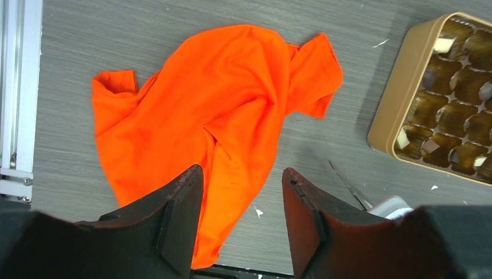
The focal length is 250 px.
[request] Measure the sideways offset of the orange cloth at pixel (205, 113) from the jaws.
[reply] Left 50 mm.
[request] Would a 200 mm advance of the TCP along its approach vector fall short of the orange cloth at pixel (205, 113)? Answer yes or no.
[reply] No.
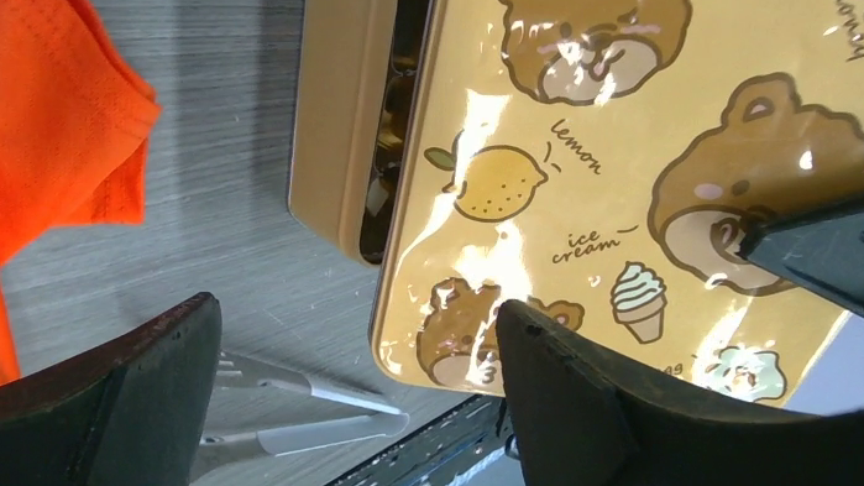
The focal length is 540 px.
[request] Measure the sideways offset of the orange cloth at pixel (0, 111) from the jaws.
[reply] Left 112 mm.
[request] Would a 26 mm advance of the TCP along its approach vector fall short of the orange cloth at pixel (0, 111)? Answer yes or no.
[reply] Yes.
